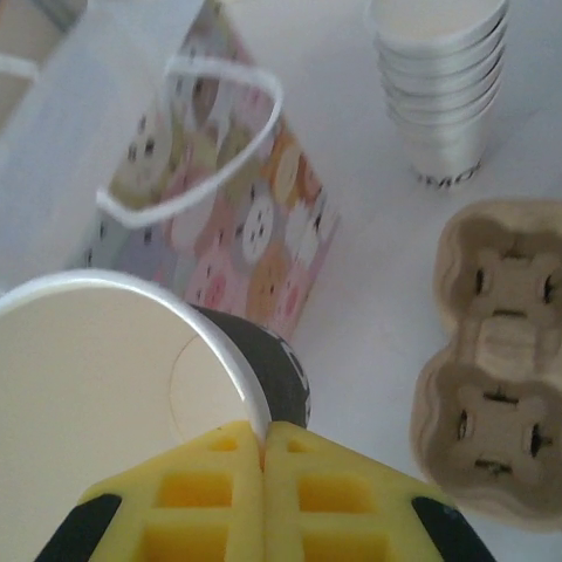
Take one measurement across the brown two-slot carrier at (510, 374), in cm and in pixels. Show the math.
Physical size ≈ 21.2 cm
Edges: (506, 523), (515, 200)
Size in pixels = √((515 − 506)² + (523 − 200)²) = 323 px
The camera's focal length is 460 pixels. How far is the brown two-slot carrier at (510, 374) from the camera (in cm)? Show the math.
Depth = focal length × physical size ÷ size in pixels = 460 × 21.2 ÷ 323 = 30.2 cm
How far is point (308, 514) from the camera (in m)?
0.060
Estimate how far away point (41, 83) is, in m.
0.280
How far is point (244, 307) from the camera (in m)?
0.352
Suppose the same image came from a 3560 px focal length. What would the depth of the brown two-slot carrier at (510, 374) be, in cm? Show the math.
Depth = focal length × physical size ÷ size in pixels = 3560 × 21.2 ÷ 323 = 233.7 cm
